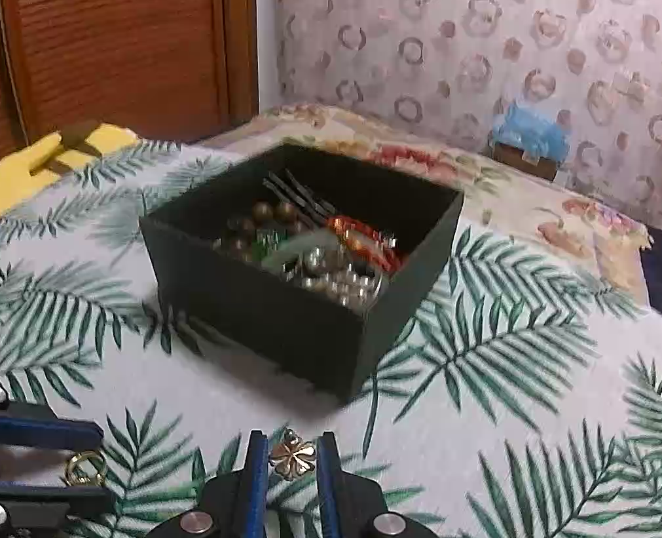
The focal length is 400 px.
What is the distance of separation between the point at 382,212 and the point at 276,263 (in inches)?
3.19

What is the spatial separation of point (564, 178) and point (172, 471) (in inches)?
83.06

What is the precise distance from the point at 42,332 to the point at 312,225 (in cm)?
18.1

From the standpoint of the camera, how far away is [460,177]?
3.674 ft

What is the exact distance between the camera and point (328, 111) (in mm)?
1401

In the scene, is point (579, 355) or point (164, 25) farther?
point (164, 25)

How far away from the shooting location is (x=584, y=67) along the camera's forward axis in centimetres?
144.4

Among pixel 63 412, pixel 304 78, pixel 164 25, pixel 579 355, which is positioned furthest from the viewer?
pixel 304 78

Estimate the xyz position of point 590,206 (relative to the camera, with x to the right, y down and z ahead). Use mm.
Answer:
(818, -235, 1081)

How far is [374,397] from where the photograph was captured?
0.177 metres

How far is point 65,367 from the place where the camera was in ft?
0.585

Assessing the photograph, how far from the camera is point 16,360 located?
17.8 cm

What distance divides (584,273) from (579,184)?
1842 millimetres

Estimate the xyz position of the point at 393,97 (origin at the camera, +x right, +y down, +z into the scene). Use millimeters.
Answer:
(337, -911, 1984)

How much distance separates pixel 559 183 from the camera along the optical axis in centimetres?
177.5

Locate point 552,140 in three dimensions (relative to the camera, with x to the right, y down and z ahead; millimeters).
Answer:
(1040, -648, 1637)

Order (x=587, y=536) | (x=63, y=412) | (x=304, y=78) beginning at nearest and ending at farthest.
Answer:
(x=587, y=536) → (x=63, y=412) → (x=304, y=78)

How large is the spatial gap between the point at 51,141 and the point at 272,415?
70.9 centimetres

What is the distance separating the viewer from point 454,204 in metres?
0.211

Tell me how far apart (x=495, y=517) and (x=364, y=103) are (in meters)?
2.187

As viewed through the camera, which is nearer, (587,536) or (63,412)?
(587,536)

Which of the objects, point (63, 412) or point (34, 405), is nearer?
point (34, 405)

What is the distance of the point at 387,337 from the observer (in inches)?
7.16
